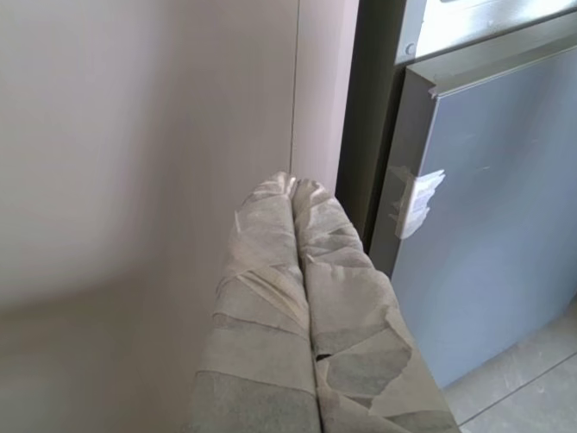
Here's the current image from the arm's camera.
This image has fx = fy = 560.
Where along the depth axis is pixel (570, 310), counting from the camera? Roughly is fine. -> Approximately 136 centimetres
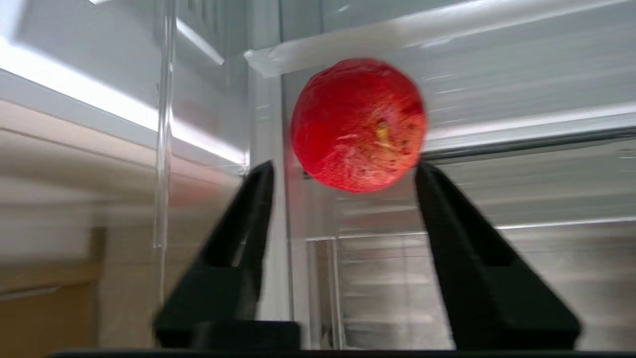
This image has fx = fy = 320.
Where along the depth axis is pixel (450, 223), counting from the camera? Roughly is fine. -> Approximately 9 centimetres
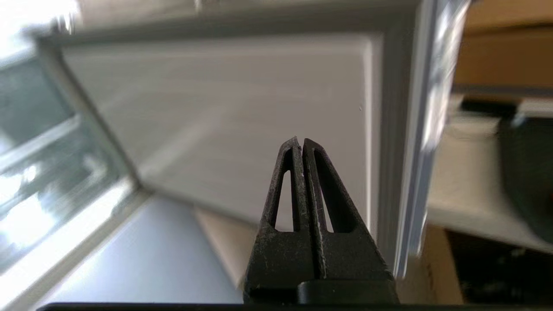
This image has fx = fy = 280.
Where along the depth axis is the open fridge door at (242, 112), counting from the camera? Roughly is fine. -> Approximately 34 centimetres
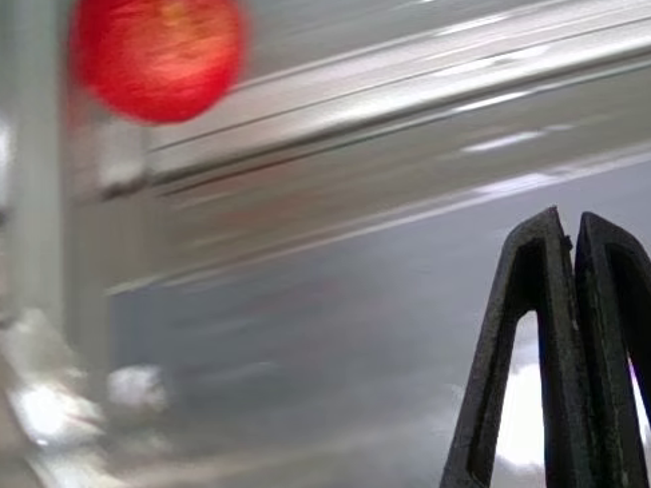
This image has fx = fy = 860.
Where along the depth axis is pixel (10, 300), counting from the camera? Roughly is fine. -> Approximately 38 centimetres
